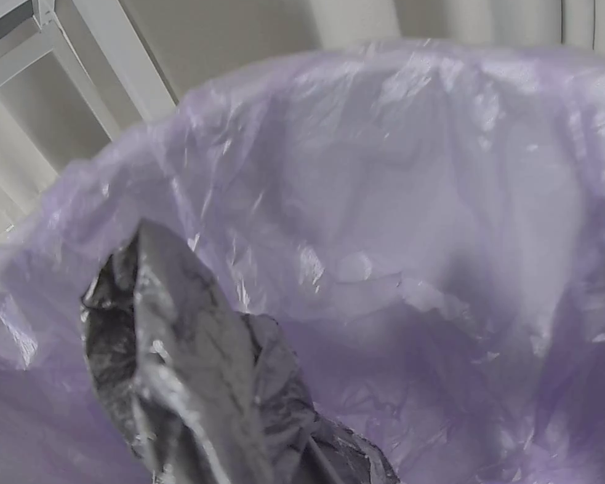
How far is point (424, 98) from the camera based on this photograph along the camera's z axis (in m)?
0.095

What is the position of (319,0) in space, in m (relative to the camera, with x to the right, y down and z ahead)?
(0.023, -0.233, 0.268)

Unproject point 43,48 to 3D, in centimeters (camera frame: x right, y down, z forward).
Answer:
(-41.5, -32.8, 37.2)

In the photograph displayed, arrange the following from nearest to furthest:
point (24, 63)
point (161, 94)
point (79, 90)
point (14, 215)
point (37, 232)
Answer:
1. point (37, 232)
2. point (161, 94)
3. point (24, 63)
4. point (79, 90)
5. point (14, 215)

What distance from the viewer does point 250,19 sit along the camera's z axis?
30.5 cm

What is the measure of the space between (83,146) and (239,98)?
0.605 metres

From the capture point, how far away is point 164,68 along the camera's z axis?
298 millimetres

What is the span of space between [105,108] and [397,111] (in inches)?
22.23

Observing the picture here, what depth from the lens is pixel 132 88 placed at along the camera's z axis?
0.218m

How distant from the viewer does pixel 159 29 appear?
273 mm

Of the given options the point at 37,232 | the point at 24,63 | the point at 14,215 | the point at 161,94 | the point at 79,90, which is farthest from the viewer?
the point at 14,215

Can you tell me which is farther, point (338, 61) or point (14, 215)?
point (14, 215)

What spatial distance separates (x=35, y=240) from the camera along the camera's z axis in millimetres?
96

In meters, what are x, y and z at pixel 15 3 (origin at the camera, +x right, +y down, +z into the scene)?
(-0.189, -0.168, 0.133)

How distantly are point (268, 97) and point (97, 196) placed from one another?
7.5cm

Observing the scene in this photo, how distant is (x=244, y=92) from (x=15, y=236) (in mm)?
105

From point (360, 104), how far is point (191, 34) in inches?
11.36

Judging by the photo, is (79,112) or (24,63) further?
(79,112)

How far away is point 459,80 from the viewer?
87 mm

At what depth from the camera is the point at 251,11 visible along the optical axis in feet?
0.984

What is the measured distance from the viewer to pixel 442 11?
0.890ft

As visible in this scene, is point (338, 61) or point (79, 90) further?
point (79, 90)

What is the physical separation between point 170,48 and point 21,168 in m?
0.570
